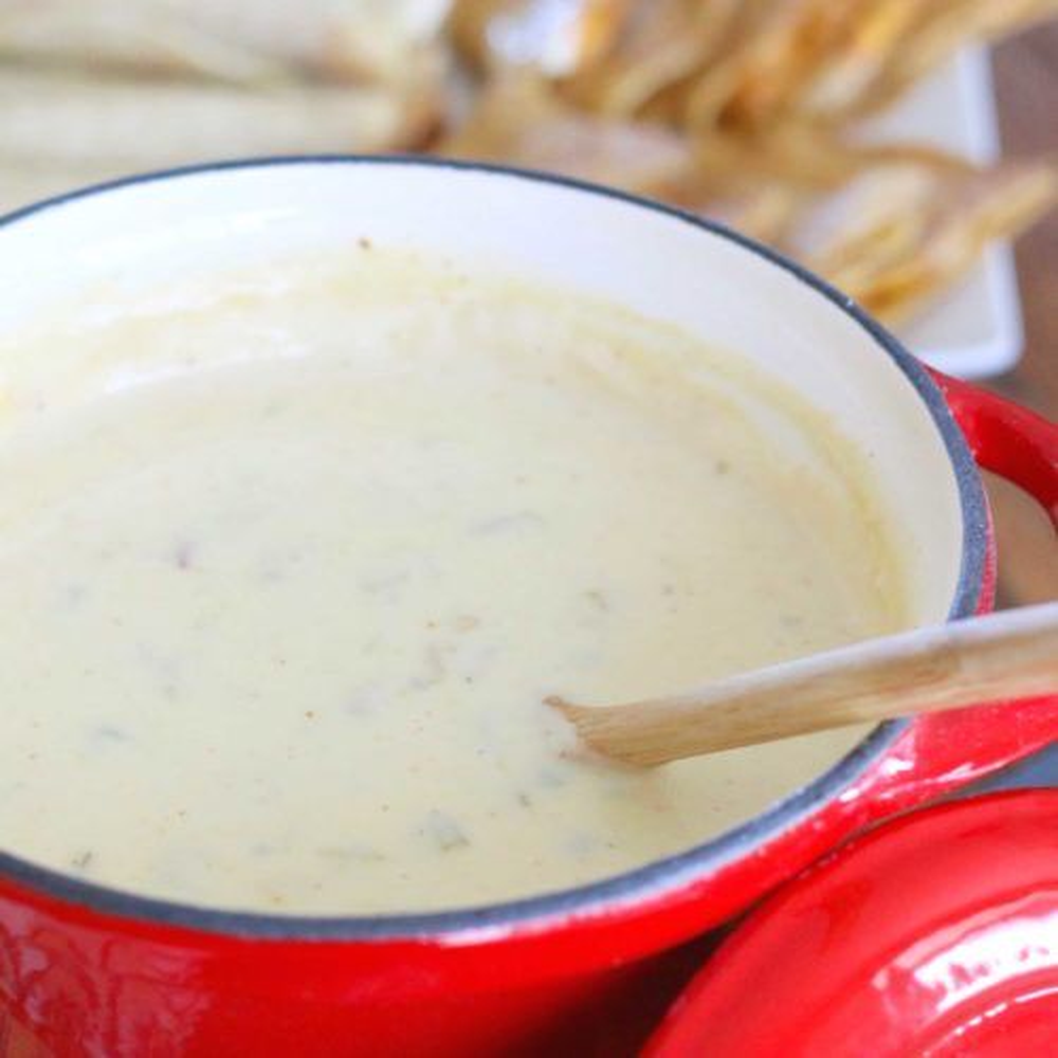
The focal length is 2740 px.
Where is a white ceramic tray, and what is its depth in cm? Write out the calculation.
Location: (991, 286)
Edges: (949, 66), (978, 375)
Span in the image = sqrt((978 - 949)^2 + (375 - 66)^2) = 310 px
Real span: about 8.5 cm
Depth = focal length * real span / span in the image = 2740 * 8.5 / 310 = 75.1 cm
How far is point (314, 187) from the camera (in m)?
0.589
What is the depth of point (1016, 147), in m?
0.853
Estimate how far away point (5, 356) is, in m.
0.598
